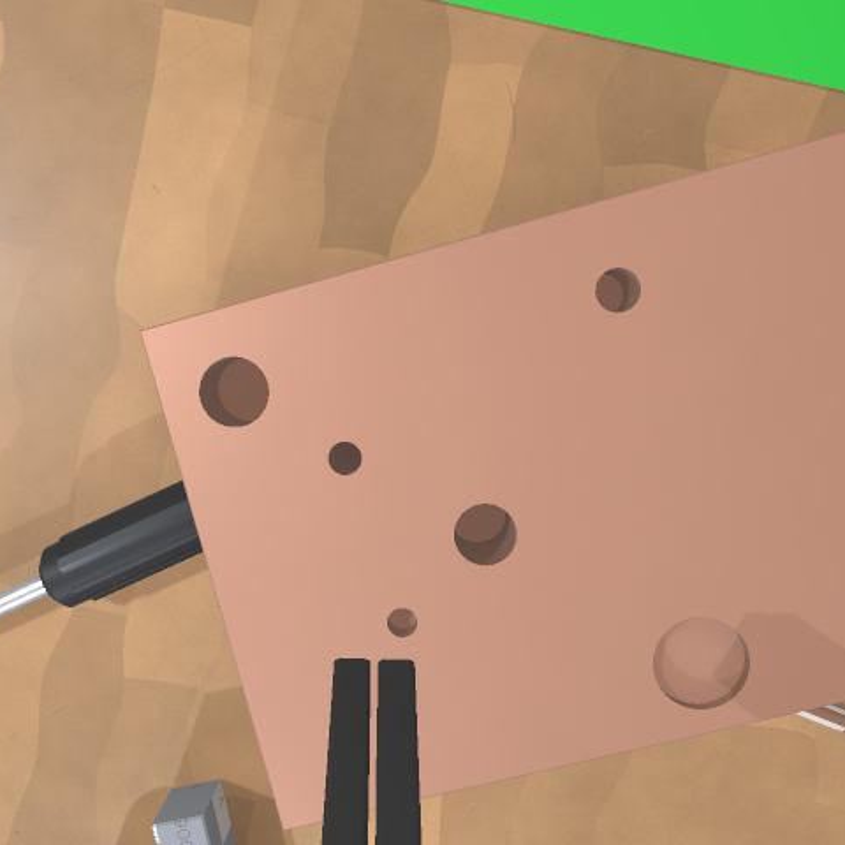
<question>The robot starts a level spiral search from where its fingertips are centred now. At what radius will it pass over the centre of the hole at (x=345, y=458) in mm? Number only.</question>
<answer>30</answer>
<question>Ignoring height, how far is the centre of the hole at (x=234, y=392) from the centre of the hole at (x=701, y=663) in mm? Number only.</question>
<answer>147</answer>
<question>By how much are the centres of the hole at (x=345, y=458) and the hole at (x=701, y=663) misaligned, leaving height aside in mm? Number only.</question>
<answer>112</answer>
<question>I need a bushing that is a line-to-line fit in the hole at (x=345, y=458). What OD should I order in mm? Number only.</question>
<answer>9</answer>
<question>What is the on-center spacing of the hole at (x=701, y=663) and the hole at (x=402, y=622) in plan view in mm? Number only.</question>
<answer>82</answer>
